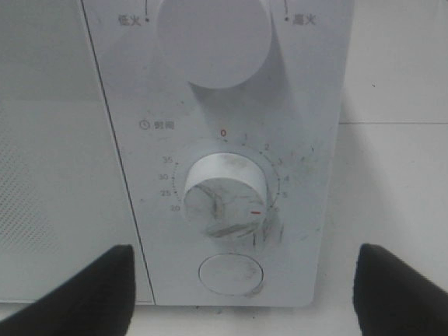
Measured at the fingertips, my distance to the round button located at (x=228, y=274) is 9.9 centimetres.
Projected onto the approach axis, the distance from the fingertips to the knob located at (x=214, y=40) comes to 2.9 centimetres.
